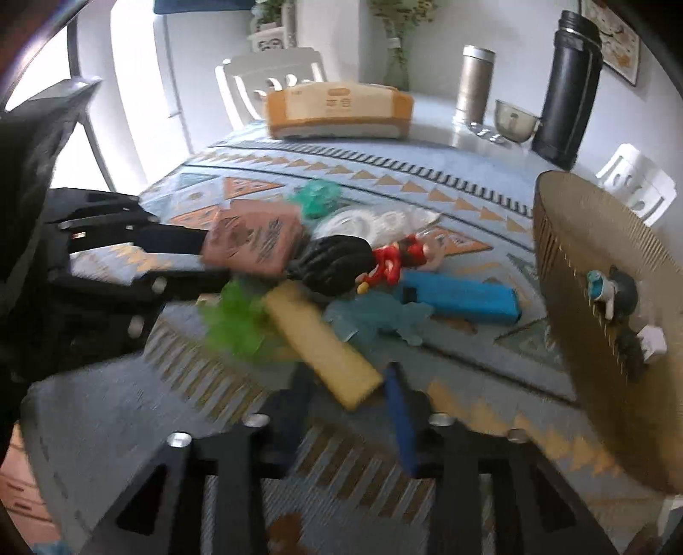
Which is further off, the point at 181,378 or the point at 338,84?

The point at 338,84

Which is further off, the point at 268,215 or the point at 403,126?

The point at 403,126

Which is further off, the point at 317,474 or the point at 281,233?

The point at 281,233

